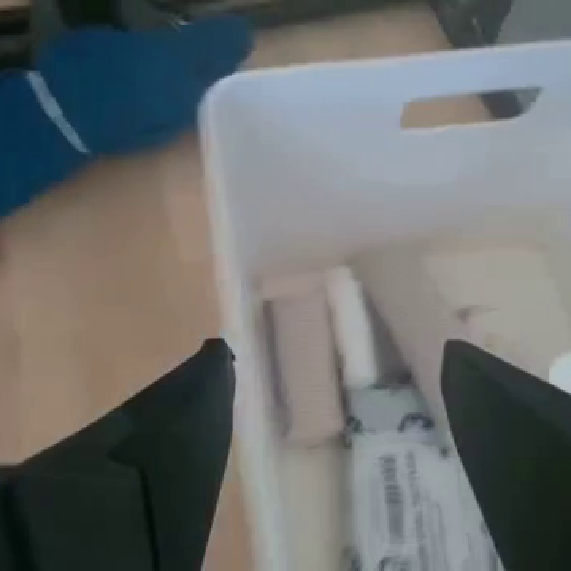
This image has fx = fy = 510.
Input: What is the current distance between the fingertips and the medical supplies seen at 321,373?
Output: about 264 millimetres
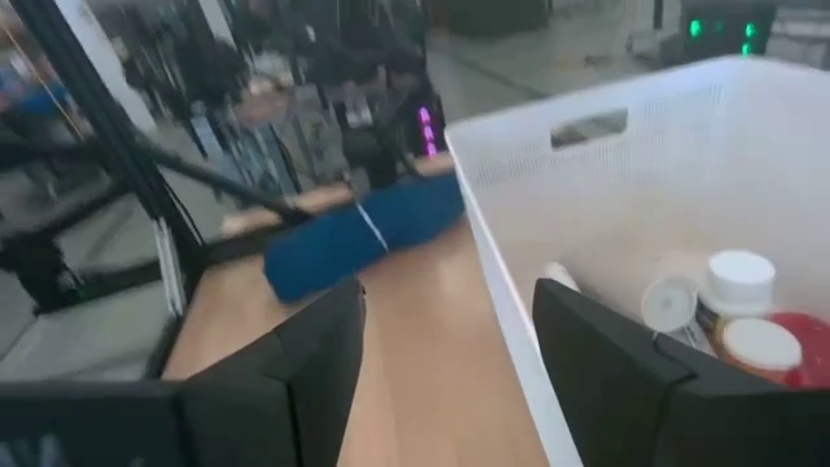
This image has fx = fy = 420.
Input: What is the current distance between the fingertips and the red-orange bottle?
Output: about 335 millimetres
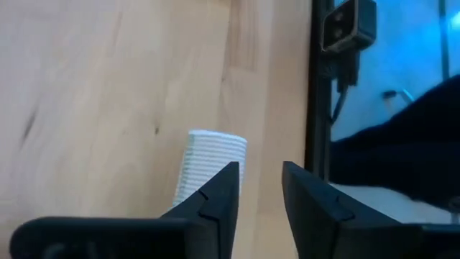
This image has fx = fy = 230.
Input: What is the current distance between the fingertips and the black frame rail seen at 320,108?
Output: about 162 millimetres
